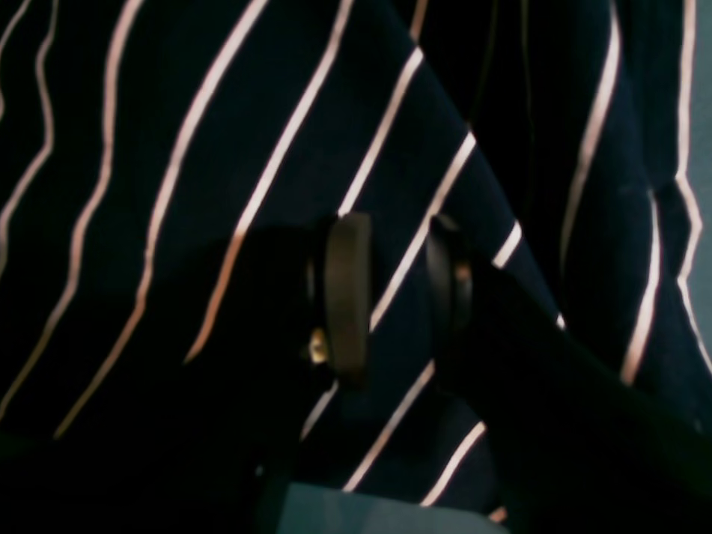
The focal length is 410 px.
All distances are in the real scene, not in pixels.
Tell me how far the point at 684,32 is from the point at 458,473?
167 millimetres

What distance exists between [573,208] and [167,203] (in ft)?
0.42

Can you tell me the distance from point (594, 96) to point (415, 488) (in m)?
0.14

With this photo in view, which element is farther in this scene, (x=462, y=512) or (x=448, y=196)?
(x=462, y=512)

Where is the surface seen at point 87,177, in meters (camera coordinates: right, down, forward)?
(-0.094, -0.032, 0.154)

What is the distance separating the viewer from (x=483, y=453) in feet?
0.46

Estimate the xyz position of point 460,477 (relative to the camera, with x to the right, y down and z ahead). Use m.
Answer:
(0.038, 0.076, 0.144)

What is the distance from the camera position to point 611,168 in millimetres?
105

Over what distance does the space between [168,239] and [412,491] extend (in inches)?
4.90

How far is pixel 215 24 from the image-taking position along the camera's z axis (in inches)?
5.14

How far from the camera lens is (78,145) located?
0.15 metres

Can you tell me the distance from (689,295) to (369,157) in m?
0.12

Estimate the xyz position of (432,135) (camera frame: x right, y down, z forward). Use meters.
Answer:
(0.022, -0.037, 0.114)

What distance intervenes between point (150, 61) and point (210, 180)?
0.135ft

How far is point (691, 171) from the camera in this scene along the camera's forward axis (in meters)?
0.13

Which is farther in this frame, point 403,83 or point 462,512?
point 462,512

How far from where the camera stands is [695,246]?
0.423ft

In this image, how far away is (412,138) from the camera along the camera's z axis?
11.5 cm

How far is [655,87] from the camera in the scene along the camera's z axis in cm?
12.5

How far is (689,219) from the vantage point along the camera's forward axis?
0.421 feet

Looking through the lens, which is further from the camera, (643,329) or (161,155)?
(161,155)
